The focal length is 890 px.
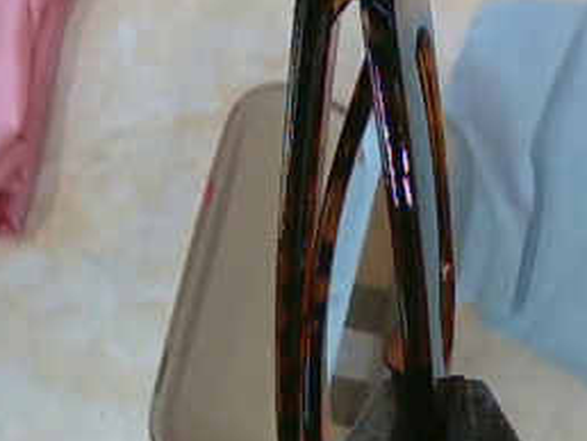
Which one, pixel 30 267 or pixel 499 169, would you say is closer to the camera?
pixel 499 169

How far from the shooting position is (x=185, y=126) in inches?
17.55

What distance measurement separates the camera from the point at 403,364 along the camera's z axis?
13.3cm

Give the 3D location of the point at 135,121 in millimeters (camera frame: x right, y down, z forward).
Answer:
(-75, -48, 463)

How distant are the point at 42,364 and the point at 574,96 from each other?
280 mm

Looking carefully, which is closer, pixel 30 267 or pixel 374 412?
pixel 374 412

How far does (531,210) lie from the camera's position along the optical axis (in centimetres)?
33.1

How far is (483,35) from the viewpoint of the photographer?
372 millimetres

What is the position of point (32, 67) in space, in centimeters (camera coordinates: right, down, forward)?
(-13.0, -7.8, 49.3)

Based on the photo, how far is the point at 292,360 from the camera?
13.7 centimetres

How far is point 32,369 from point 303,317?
1.139 ft

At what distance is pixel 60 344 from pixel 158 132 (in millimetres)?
111

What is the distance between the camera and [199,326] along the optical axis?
34.8cm

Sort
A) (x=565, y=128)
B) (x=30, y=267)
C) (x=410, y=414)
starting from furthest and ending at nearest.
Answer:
1. (x=30, y=267)
2. (x=565, y=128)
3. (x=410, y=414)

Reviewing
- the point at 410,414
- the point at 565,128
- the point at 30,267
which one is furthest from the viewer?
the point at 30,267

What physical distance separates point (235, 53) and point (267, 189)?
0.103 m

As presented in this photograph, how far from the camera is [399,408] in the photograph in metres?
0.124

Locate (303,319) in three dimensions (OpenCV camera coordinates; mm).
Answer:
(2, 15, 135)

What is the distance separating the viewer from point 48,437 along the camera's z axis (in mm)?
437

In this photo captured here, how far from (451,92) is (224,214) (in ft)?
0.348

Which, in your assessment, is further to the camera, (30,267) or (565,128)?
(30,267)

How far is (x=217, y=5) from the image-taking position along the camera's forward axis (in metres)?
0.456

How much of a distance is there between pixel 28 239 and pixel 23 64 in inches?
3.47
